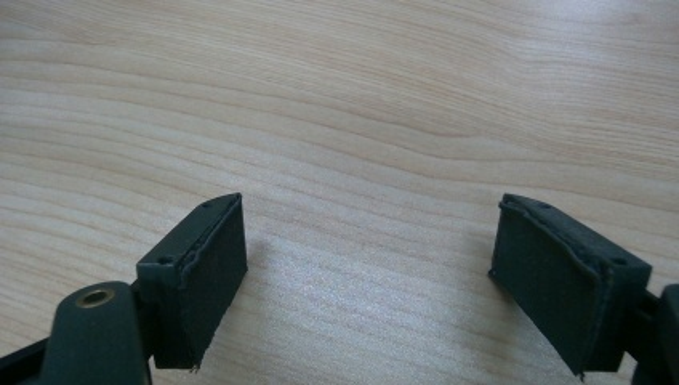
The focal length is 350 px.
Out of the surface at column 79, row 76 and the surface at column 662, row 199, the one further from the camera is the surface at column 79, row 76.
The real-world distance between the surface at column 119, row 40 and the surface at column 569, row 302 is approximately 19 centimetres.
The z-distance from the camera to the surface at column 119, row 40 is 15 centimetres.
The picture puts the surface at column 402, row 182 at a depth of 12 centimetres.
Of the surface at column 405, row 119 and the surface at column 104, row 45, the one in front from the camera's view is the surface at column 405, row 119.
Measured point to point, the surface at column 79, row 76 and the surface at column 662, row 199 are 22 centimetres apart.
